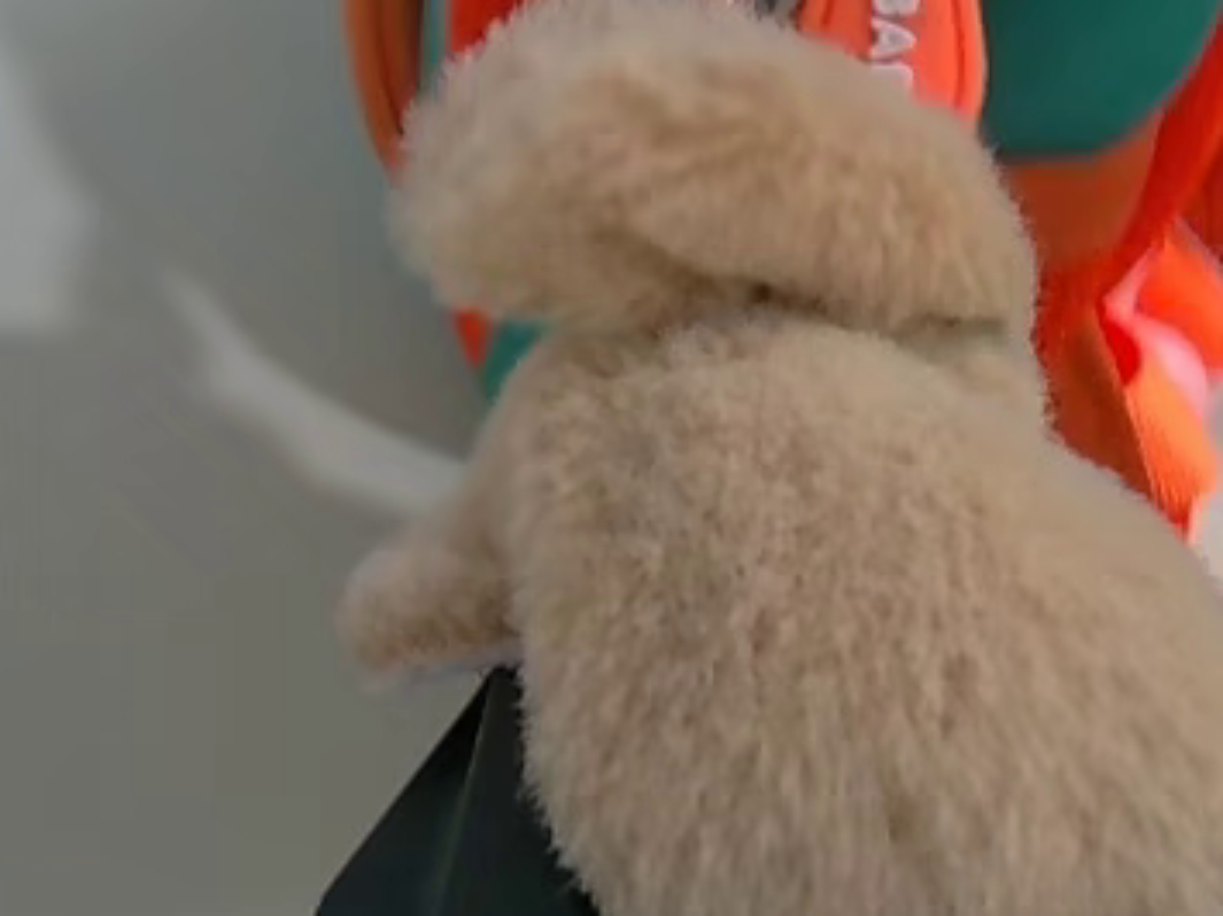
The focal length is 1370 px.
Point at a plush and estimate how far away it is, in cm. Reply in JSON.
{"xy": [866, 797], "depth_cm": 5.9}
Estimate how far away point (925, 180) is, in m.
0.075
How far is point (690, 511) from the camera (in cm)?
6.6
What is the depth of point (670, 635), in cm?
6.4
